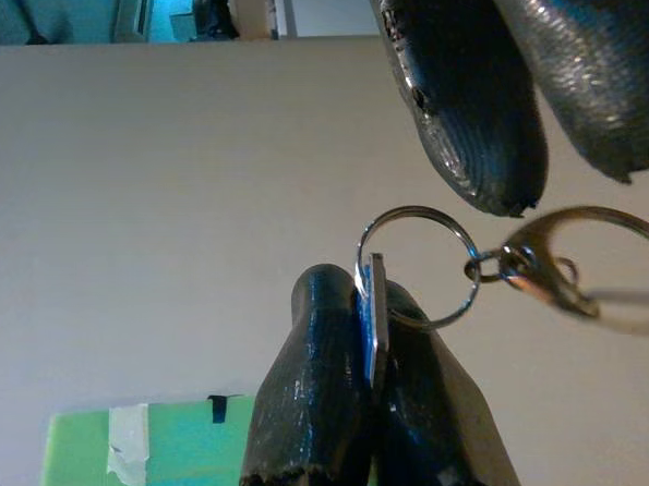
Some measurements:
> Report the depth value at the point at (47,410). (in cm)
52.0 cm.
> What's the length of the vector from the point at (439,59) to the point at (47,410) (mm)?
611 mm.
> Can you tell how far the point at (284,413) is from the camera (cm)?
6.0 cm.
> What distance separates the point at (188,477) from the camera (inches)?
19.4 in.
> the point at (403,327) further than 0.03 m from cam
Yes.
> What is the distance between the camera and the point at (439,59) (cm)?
7.9 cm.
